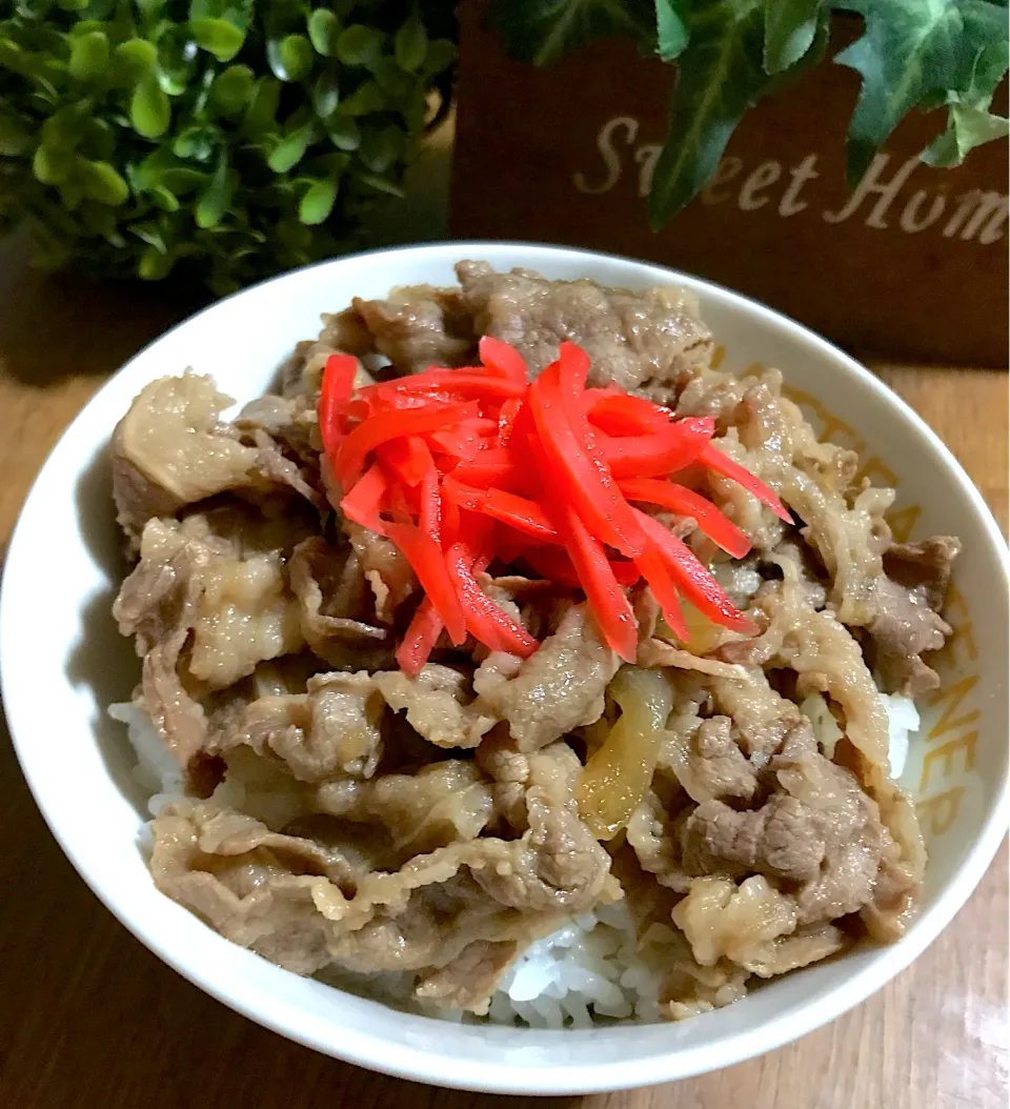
how long is the white rice located at (547, 965) -> 122 mm
